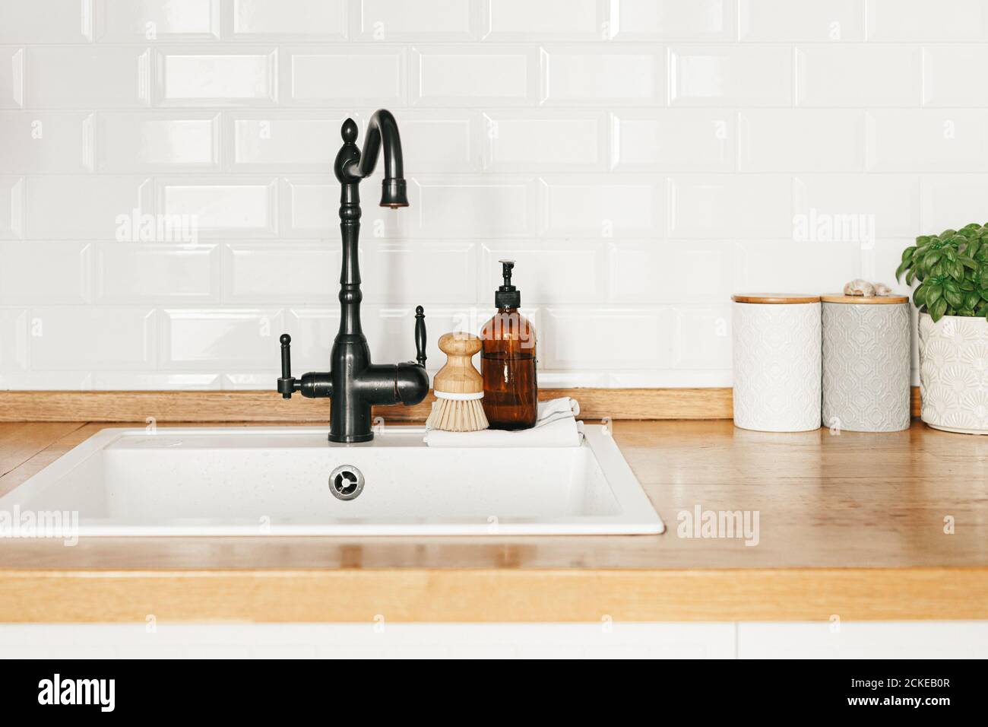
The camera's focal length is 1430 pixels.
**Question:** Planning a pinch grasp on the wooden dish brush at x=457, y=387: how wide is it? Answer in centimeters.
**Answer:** 5.9

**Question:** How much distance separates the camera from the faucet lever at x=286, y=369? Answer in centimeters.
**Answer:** 169.6

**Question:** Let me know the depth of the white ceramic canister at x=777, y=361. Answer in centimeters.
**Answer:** 175.6

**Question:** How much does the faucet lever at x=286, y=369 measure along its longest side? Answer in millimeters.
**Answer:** 76

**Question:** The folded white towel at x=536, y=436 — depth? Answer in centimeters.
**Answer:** 166.6

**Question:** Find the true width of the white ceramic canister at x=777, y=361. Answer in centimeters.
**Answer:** 10.6

